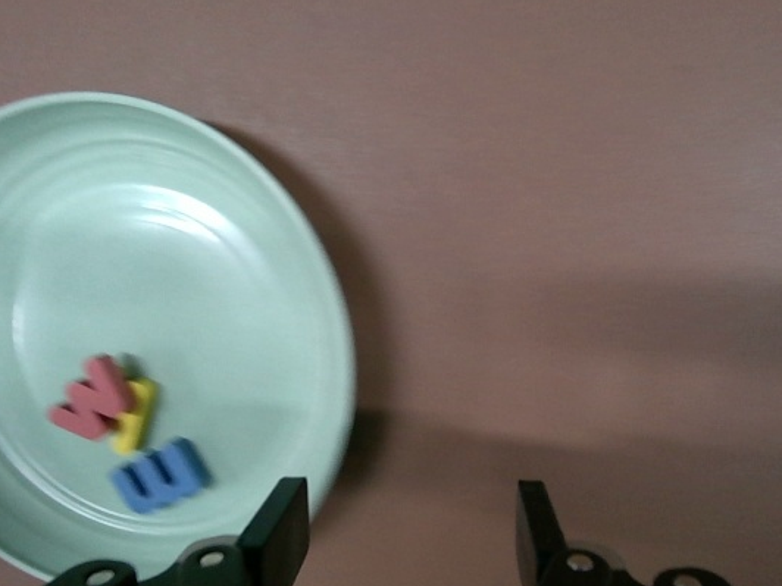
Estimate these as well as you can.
Starting from the current fingertip position, how should the arm move in the gripper frame to reach the mint-green plate at <134, 235>?
1) right: 0.12 metres, up: 0.09 metres and forward: 0.08 metres 2) left: 0.12 metres, down: 0.09 metres and forward: 0.08 metres 3) left: 0.12 metres, up: 0.09 metres and forward: 0.08 metres 4) right: 0.12 metres, down: 0.09 metres and forward: 0.08 metres
3
